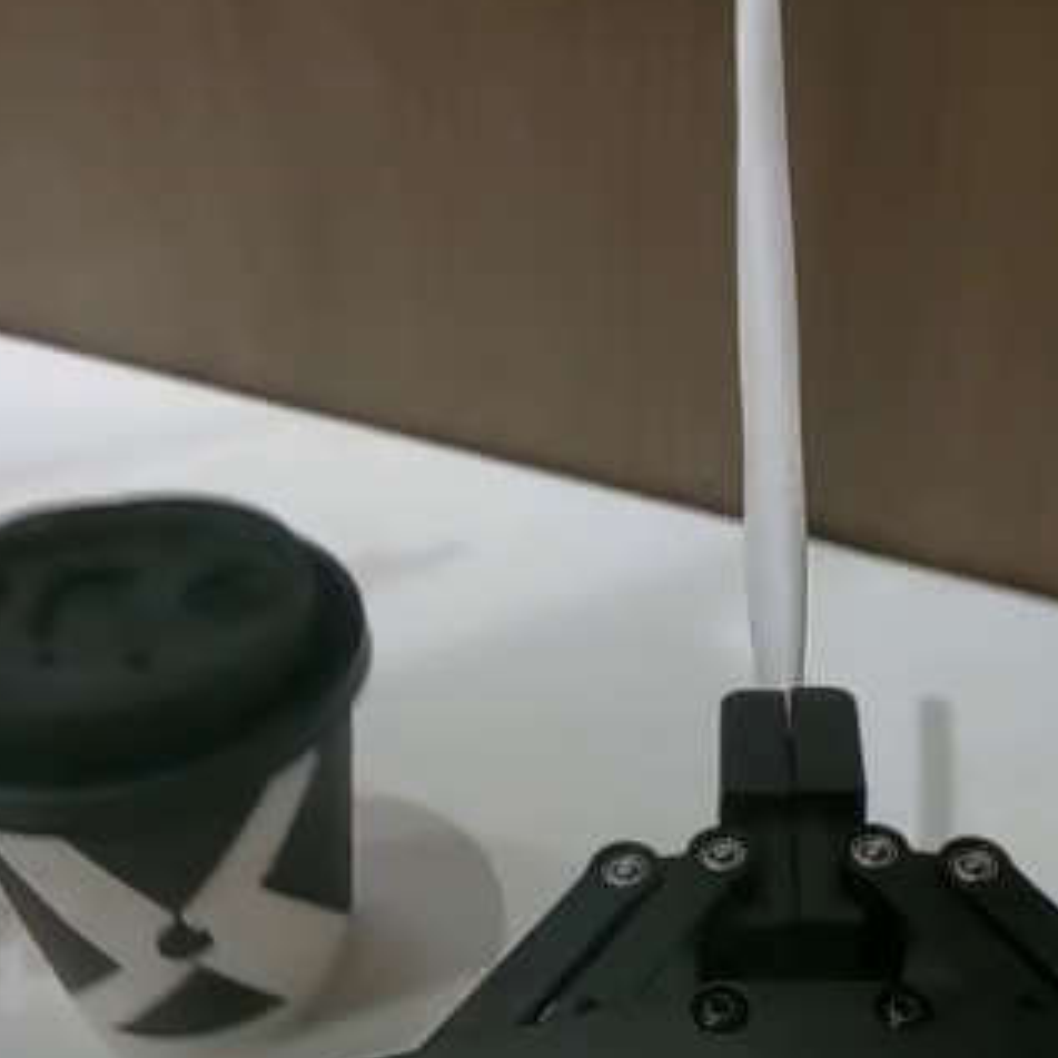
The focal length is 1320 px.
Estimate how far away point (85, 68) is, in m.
0.485
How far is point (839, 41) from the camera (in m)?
0.373
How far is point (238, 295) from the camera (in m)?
0.512
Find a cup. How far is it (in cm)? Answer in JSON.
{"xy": [128, 675], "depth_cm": 23.6}
